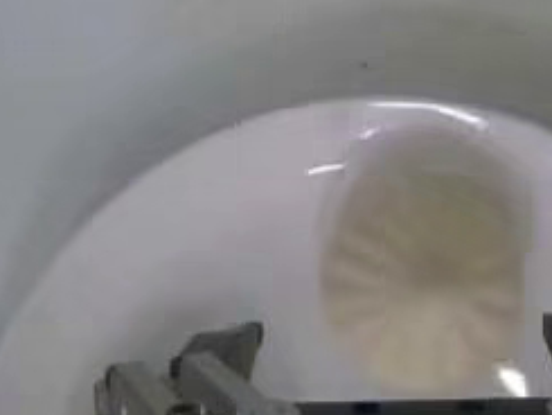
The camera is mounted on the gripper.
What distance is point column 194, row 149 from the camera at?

Maybe 29.3 centimetres.

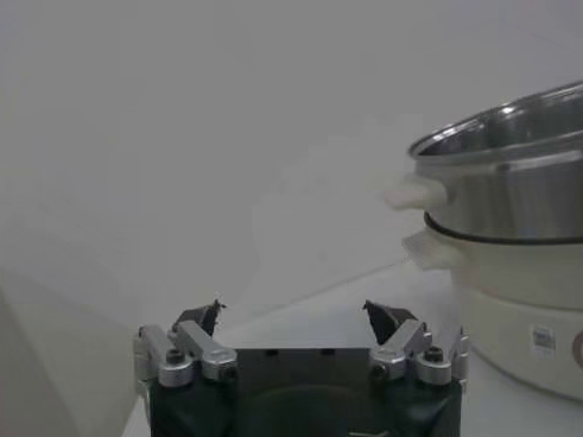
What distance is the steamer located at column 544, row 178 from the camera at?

Maybe 25.8 centimetres.

